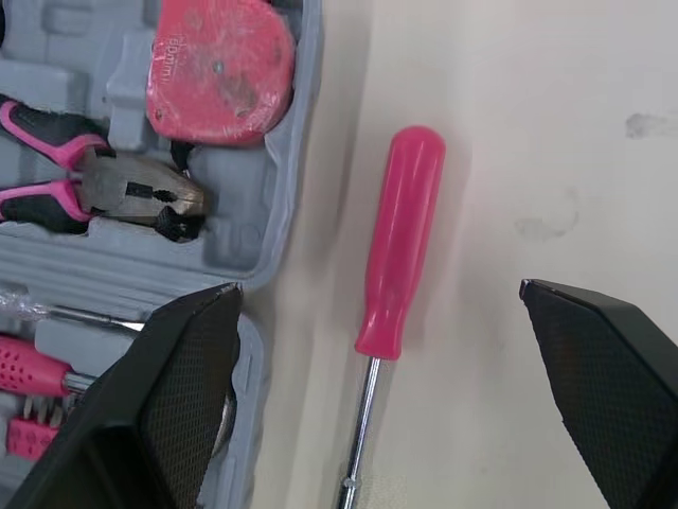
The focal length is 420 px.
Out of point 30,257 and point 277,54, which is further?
point 30,257

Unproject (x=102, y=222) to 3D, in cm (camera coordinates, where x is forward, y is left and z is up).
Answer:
(17.2, 9.9, 1.4)

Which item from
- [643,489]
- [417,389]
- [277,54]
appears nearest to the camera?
[643,489]

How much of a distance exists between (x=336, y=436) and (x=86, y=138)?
0.161 m

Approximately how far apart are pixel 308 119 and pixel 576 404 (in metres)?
0.127

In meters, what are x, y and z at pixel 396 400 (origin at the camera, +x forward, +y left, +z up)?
(0.171, -0.023, -0.059)

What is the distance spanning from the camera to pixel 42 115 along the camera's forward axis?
17.2 cm

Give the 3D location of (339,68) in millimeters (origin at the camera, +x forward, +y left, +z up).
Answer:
(165, 1, 75)

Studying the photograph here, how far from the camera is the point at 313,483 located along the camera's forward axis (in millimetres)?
179

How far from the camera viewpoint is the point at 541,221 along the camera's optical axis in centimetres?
16.1

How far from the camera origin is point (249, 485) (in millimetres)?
169

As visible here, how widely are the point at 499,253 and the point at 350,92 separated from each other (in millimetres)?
87

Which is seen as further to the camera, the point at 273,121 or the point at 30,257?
the point at 30,257

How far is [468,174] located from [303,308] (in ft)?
0.279

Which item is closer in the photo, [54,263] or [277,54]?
[277,54]

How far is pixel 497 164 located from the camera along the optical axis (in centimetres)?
16.2

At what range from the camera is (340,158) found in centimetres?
16.8

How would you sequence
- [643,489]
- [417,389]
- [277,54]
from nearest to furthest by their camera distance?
[643,489] < [277,54] < [417,389]

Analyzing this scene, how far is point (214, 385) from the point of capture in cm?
8.3

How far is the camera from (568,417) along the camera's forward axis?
83mm

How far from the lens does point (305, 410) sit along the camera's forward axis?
17.7cm

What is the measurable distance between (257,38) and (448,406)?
0.520 feet

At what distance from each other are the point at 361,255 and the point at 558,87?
99mm
